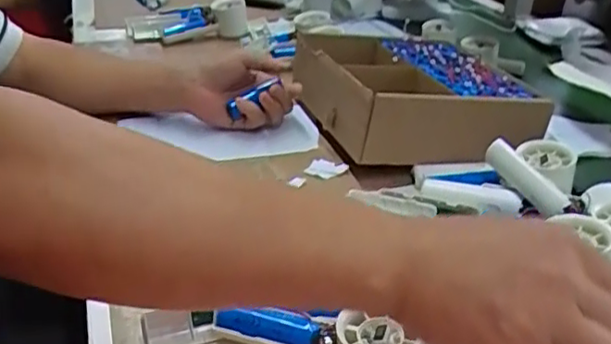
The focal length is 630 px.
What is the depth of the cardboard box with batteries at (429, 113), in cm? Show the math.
Edges: (301, 95), (553, 112)
True size ~ 31.3 cm
Size in pixels = sqrt((553 - 301)**2 + (112 - 95)**2) = 253 px
Depth = focal length * true size / size in pixels = 630 * 31.3 / 253 = 77.9 cm
